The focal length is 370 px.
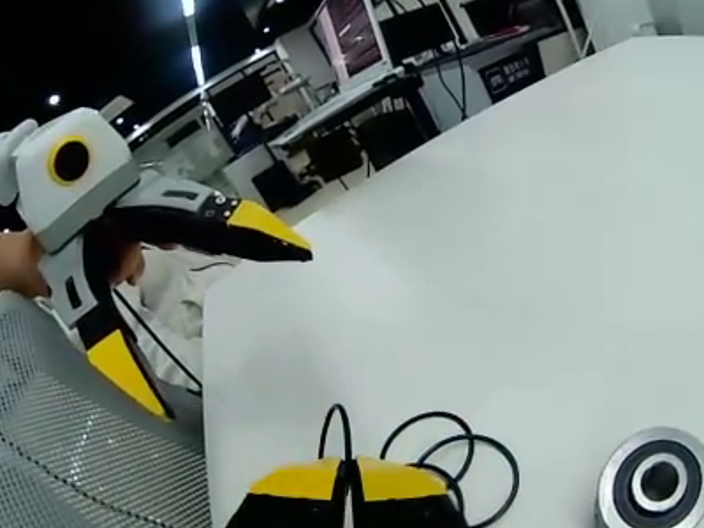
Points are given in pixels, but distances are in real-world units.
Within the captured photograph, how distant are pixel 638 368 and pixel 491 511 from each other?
3.33 inches

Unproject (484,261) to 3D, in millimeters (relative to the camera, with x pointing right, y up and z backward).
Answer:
(89, 2, -238)

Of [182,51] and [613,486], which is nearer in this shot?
[613,486]

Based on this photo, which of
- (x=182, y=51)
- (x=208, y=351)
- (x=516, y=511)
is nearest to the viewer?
(x=516, y=511)

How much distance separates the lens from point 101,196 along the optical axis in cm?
18.3

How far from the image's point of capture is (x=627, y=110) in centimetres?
31.9

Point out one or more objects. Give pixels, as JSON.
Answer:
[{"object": "bare metal wheel", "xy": [655, 486]}]

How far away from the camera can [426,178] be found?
1.369 feet

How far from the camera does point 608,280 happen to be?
6.53 inches

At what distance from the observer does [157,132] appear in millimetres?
4304

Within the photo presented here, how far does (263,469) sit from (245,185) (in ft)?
11.96

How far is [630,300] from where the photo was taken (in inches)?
5.82

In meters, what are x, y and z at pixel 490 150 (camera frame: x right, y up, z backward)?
(0.162, 0.134, -0.403)

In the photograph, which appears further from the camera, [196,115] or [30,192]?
[196,115]

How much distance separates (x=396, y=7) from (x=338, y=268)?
15.017 feet

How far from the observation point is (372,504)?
0.240 feet

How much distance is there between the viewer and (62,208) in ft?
0.53

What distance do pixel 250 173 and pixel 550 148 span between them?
3.52m
